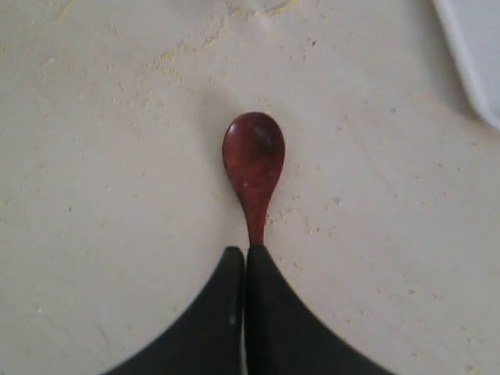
fingertips to the white tray at (471, 25) along approach axis: 22.0 cm
lateral correction for the white tray at (471, 25): right
EE vertical move in image to aim at the white tray at (471, 25): up
